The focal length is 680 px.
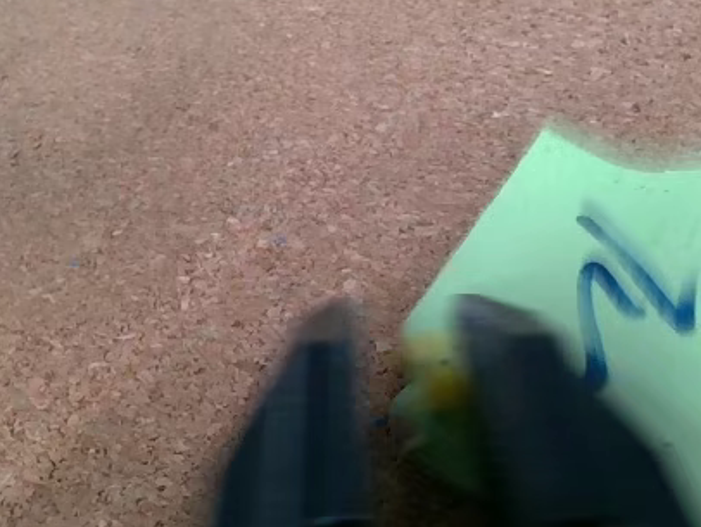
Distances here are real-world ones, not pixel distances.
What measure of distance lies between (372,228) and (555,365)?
0.199ft

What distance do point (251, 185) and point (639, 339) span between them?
0.278ft

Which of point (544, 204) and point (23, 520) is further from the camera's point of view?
point (544, 204)

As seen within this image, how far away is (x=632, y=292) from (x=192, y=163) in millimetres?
99

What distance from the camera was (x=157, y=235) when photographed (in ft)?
0.464

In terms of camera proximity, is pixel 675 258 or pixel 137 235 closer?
pixel 675 258

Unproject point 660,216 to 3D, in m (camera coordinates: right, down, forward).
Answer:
(0.055, -0.008, 0.123)

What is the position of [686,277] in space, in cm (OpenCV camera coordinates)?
(5.4, 0.2, 11.1)

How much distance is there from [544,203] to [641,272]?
0.94 inches

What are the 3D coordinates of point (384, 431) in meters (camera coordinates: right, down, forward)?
(0.005, 0.025, 0.102)

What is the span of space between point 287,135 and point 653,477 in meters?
0.117

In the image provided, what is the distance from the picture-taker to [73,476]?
0.103 m

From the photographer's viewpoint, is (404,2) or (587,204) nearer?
(587,204)

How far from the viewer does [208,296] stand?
0.128 meters

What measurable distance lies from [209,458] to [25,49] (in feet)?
0.543

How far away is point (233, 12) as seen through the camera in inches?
8.41

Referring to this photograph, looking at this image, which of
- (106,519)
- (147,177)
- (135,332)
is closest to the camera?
(106,519)

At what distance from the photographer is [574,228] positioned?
123 mm

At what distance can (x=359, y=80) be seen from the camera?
0.578ft

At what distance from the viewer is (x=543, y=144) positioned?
14.7 cm

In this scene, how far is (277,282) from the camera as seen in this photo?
0.128 m

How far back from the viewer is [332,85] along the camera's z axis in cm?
17.6

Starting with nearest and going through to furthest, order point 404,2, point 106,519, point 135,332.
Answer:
point 106,519
point 135,332
point 404,2
